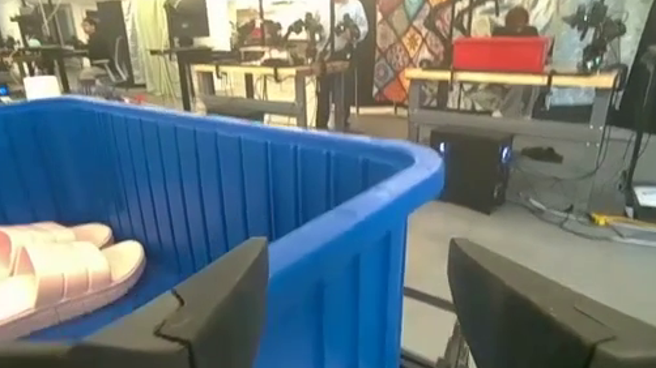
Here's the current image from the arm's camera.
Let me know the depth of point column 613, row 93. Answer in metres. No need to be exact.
Approximately 2.5 m
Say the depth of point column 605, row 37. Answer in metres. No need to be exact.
Approximately 2.7 m
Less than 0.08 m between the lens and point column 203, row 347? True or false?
True
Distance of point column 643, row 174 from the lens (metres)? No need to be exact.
Approximately 3.0 m
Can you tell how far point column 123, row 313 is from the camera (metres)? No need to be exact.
Approximately 0.4 m
